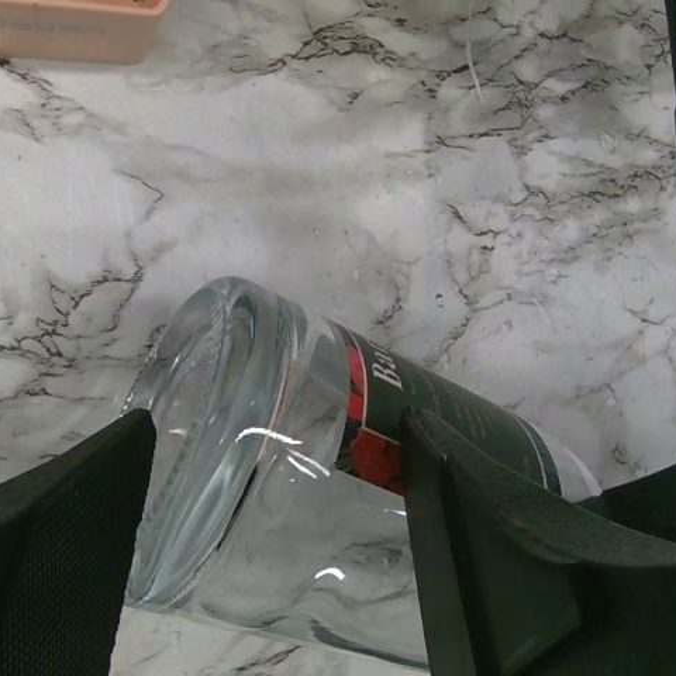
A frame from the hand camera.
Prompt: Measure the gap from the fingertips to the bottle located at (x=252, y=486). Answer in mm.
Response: The distance separating the bottle located at (x=252, y=486) from the fingertips is 18 millimeters.

